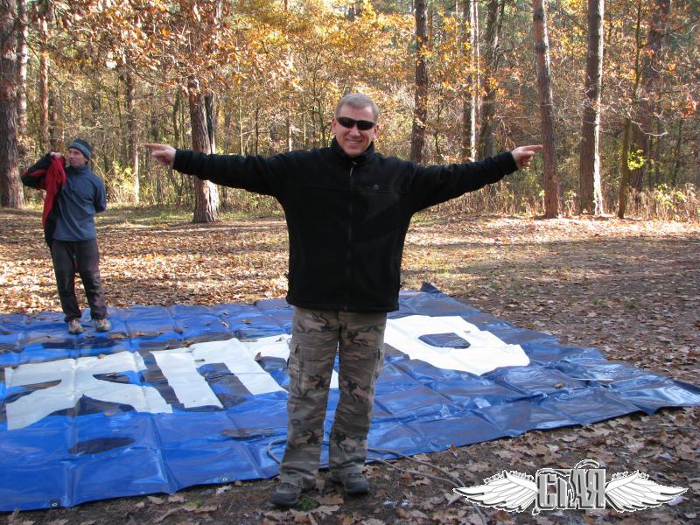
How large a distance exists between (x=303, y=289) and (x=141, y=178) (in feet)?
96.2

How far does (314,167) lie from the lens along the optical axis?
3082mm

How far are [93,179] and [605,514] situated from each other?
516 cm

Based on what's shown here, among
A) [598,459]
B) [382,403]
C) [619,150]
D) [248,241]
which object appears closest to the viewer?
[598,459]

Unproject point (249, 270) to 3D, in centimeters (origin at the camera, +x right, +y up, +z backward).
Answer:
(-151, -13, -977)

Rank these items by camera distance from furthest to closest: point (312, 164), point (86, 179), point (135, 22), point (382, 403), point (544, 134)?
point (544, 134)
point (135, 22)
point (86, 179)
point (382, 403)
point (312, 164)

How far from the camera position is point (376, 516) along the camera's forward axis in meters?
3.12

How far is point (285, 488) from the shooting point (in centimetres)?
317

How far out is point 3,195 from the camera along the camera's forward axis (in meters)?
18.8

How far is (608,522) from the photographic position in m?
3.05

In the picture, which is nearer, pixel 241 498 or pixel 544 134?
pixel 241 498

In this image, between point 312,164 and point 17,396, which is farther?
point 17,396

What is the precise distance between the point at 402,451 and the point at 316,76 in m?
18.6

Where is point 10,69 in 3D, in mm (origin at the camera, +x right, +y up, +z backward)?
(-8273, 4708, -15820)

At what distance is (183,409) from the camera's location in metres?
4.49

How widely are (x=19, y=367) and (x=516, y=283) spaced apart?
6.11 m

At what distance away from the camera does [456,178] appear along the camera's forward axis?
3.29 m

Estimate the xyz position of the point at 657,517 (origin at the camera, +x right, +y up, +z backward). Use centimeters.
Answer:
(146, -121, -308)

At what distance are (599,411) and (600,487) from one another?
1114mm

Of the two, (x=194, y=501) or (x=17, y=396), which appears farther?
(x=17, y=396)

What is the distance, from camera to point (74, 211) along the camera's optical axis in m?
5.93

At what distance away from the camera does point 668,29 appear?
18156 mm

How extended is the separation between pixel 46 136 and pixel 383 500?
2632 centimetres
